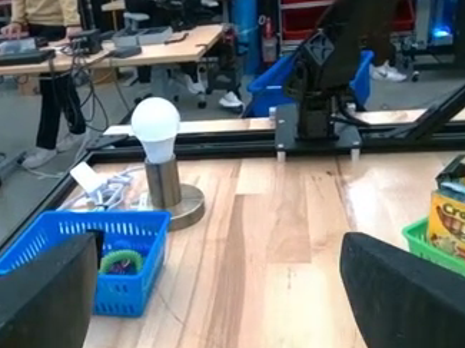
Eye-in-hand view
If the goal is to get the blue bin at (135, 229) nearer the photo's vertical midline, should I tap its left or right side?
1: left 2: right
1

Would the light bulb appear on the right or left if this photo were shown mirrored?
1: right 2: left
1

